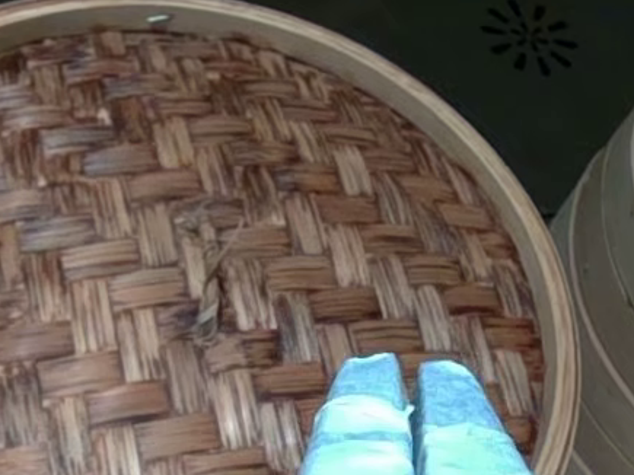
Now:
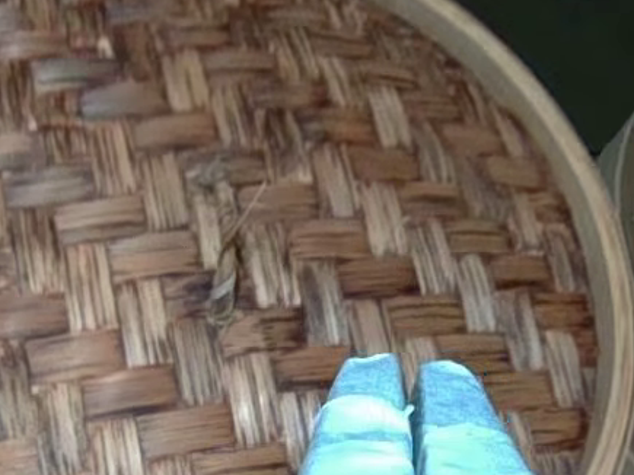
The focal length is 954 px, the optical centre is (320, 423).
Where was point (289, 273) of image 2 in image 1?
[266, 301]
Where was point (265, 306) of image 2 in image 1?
[246, 330]
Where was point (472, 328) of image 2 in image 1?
[429, 347]
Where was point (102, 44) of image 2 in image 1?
[101, 114]
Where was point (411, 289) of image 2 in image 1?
[374, 314]
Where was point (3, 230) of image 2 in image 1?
[17, 270]
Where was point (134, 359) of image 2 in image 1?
[132, 375]
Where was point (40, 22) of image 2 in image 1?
[47, 98]
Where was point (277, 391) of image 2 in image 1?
[257, 401]
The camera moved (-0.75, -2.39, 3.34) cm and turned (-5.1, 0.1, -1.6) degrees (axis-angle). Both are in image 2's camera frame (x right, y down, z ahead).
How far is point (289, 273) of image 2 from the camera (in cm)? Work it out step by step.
In image 1: (266, 301)
Lens distortion: small
With the camera's turn undone = (266, 301) rotated by (5.1, -0.1, 1.6) degrees = (268, 212)
Parallax in y = 212 − 273 = -61 px
Pixels from centre = 212 − 423 = -211 px
Depth = (focal length × move down − pixels from centre × move ahead) / parallax = (954 × (-2.39) − (-211) × 3.34) / (-61) = (-2280.06 − (-704.74)) / (-61) = -1575.32 / (-61) = 25.8 cm
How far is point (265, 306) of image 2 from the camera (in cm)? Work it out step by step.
In image 1: (246, 330)
Lens distortion: small
With the camera's turn undone = (246, 330) rotated by (5.1, -0.1, 1.6) degrees = (247, 241)
Parallax in y = 241 − 306 = -65 px
Pixels from centre = 241 − 423 = -182 px
Depth = (focal length × move down − pixels from centre × move ahead) / parallax = (954 × (-2.39) − (-182) × 3.34) / (-65) = (-2280.06 − (-607.88)) / (-65) = -1672.18 / (-65) = 25.7 cm
